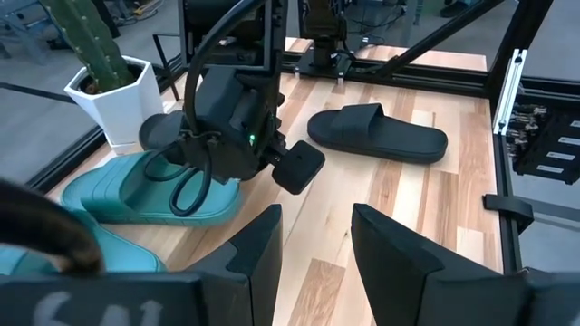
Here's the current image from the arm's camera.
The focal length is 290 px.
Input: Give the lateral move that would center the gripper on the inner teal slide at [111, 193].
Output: left 257 millimetres
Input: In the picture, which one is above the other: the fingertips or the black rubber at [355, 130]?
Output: the black rubber at [355, 130]
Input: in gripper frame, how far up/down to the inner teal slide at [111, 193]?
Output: down 116 millimetres
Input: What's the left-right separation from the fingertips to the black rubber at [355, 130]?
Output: right 95 millimetres
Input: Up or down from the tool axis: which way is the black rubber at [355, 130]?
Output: down
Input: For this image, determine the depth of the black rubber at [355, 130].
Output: 492 millimetres
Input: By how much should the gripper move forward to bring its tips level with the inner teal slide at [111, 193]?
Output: 263 millimetres
